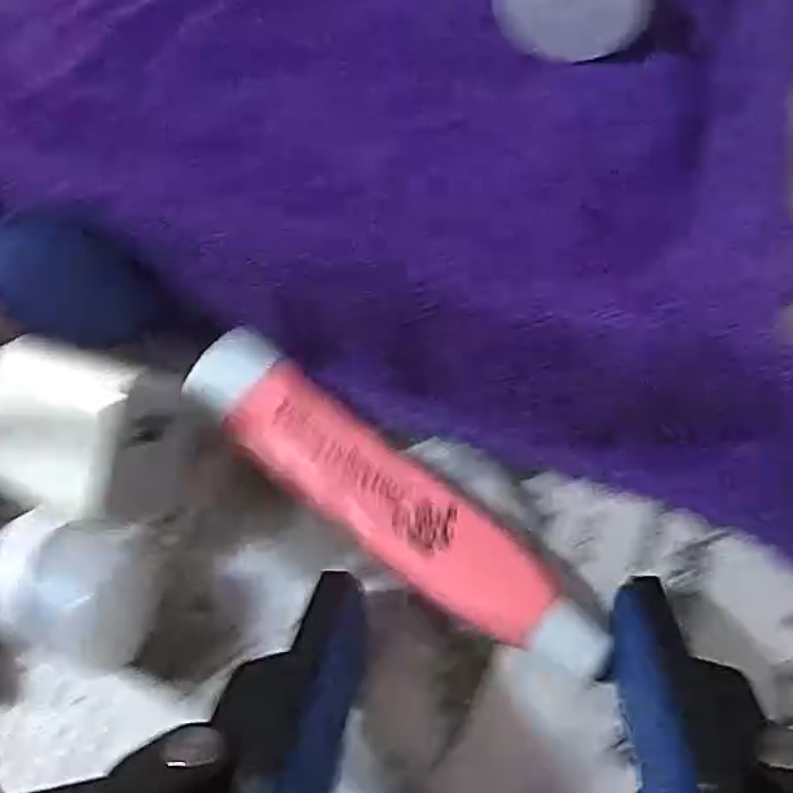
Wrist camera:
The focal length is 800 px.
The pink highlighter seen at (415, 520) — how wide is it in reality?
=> 1.5 cm
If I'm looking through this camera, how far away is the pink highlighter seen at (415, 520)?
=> 11.9 cm
